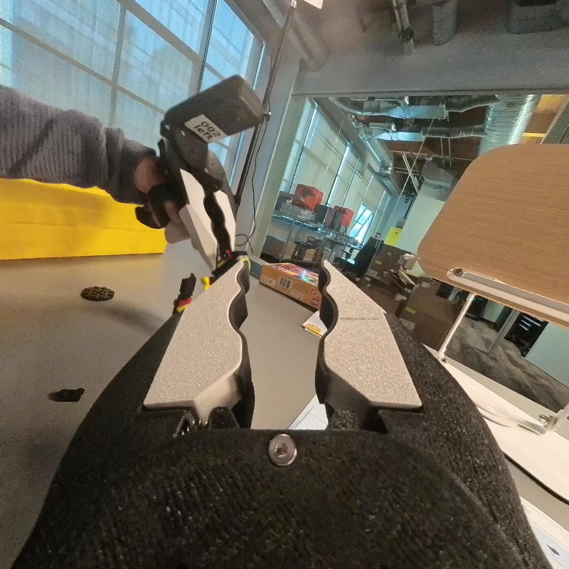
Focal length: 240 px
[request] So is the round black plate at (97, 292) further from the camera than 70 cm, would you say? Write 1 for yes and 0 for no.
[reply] 0
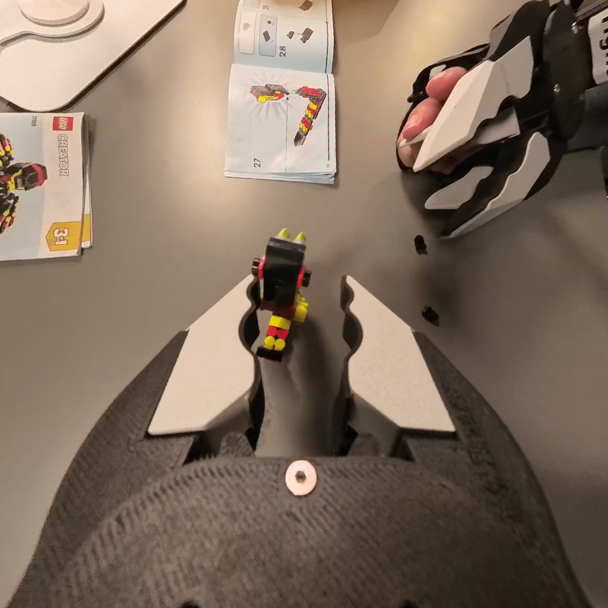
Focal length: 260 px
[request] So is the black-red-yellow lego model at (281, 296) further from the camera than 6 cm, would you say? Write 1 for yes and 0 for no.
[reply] 1
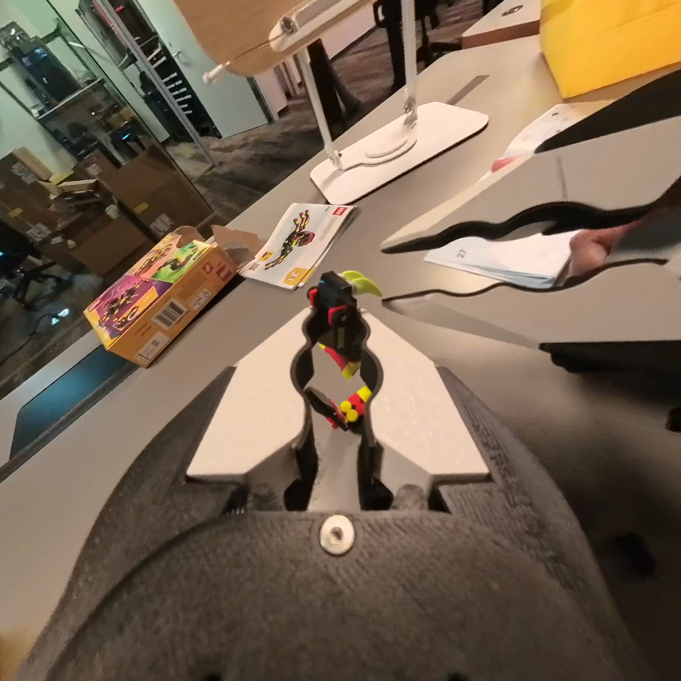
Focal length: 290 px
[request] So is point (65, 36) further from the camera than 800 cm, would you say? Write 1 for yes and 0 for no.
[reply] 0
